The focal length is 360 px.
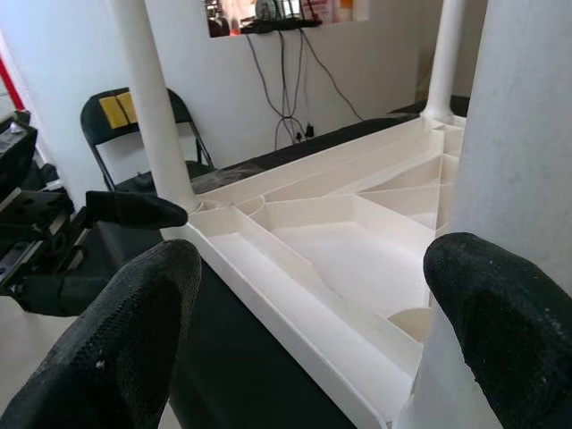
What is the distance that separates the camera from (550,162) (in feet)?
0.271

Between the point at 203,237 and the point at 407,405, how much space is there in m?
0.212

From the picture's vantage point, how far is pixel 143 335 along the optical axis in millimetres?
67

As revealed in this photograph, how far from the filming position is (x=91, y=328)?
0.202 ft

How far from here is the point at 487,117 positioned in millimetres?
90

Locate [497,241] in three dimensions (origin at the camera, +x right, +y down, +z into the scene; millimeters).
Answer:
(53, 8, 91)

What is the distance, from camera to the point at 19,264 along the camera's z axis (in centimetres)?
20.7

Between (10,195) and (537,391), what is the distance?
0.283 meters

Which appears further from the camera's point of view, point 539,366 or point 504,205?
point 504,205

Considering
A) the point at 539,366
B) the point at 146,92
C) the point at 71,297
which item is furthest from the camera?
the point at 146,92

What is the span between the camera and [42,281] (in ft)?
0.697

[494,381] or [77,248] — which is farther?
[77,248]

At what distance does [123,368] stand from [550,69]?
0.335 ft

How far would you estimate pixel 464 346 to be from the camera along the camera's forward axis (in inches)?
3.29

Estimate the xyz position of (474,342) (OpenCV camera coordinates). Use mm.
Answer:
(41, 29, 79)

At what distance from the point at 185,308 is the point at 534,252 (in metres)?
0.085

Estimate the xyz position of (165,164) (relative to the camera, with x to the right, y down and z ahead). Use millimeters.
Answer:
(-122, -46, 363)

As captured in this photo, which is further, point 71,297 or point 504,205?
point 71,297

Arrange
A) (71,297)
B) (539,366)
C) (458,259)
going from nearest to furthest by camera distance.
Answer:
1. (539,366)
2. (458,259)
3. (71,297)

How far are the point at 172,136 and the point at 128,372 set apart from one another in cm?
32.9

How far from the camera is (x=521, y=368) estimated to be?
0.214 feet

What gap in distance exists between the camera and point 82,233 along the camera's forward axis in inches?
9.80
